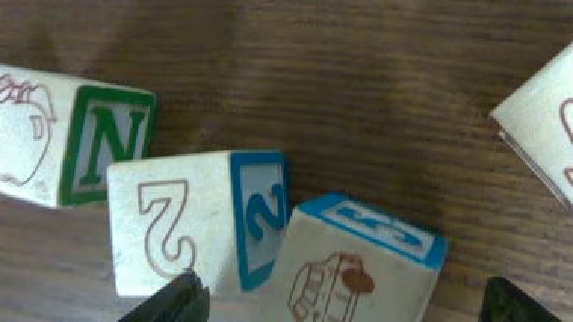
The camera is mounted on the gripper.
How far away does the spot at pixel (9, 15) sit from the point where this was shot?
16.9 cm.

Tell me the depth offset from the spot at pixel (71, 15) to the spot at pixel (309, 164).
-2.9 cm.

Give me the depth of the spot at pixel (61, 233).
16.2 cm.

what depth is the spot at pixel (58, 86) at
12.0 cm.

